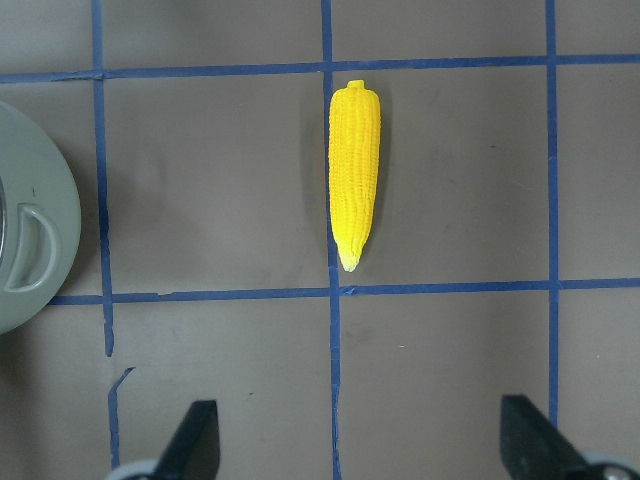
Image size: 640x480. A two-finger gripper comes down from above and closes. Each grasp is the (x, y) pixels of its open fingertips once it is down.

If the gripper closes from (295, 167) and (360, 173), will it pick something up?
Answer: No

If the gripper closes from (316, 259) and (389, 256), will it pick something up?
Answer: No

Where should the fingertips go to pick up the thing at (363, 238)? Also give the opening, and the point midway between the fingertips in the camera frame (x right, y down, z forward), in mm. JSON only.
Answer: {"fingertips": [[319, 178], [384, 179]], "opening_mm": 67, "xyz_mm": [32, -65, 476]}

